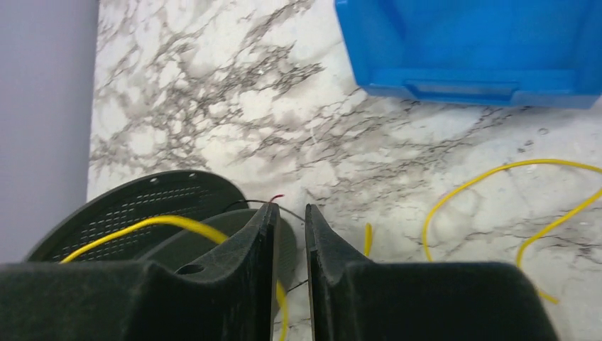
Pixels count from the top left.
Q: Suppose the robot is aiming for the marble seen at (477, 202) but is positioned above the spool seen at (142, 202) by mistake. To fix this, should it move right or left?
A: Right
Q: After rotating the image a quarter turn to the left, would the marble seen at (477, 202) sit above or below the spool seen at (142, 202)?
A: Above
